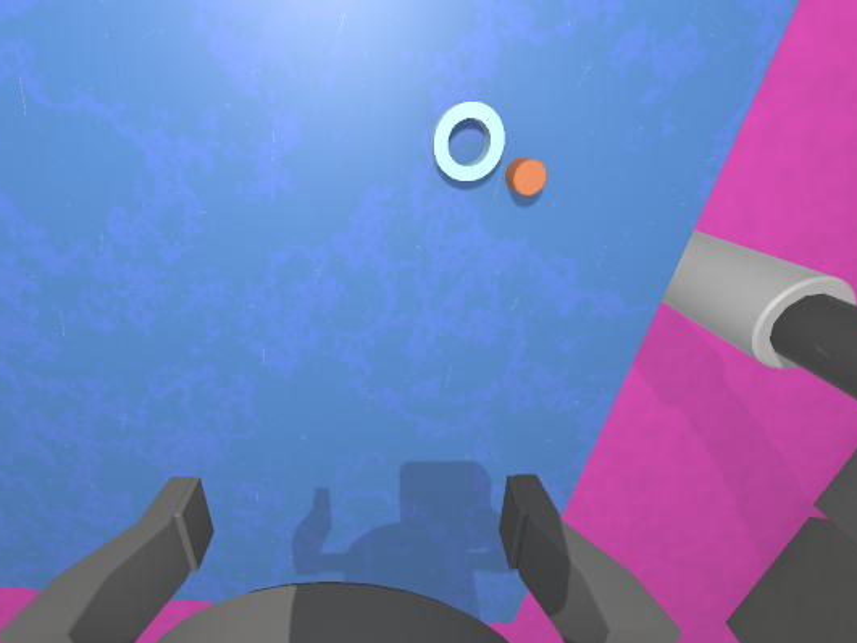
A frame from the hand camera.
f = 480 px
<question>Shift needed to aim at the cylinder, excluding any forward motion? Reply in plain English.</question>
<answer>Move 11.3 cm to the right and 6.4 cm up to align with the cylinder.</answer>
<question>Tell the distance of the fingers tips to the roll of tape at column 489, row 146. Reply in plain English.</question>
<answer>The fingertips are 30.9 cm from the roll of tape.</answer>
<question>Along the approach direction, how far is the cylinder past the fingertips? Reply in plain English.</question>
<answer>That'd be 27.6 cm.</answer>
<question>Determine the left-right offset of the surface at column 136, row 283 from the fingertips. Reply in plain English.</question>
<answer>20.6 cm to the left to line up with the surface at column 136, row 283.</answer>
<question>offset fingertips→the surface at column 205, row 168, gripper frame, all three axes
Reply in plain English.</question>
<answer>13.0 cm to the left, 6.7 cm up and 29.5 cm forward from the fingertips.</answer>
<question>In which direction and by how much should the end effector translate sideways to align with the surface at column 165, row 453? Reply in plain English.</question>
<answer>Something like 22.2 cm to the left.</answer>
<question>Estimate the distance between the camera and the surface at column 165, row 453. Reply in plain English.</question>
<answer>It's 49.8 cm away.</answer>
